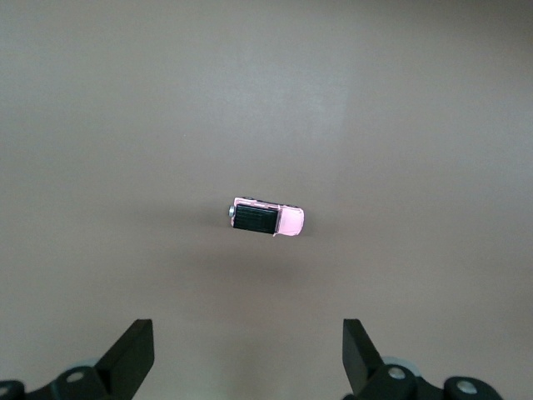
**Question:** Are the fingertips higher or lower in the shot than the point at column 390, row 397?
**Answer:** higher

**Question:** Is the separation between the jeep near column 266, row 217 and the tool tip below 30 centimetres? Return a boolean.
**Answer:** false

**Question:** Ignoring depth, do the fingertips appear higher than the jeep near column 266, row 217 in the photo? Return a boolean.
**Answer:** false

